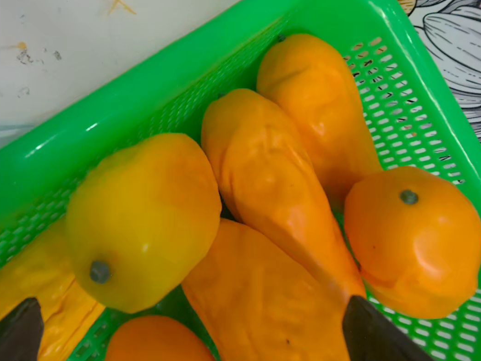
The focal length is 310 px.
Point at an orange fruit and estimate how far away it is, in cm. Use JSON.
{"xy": [266, 332], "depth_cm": 13.0}
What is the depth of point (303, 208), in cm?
17.4
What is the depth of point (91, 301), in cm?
13.0
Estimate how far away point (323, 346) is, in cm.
13.0
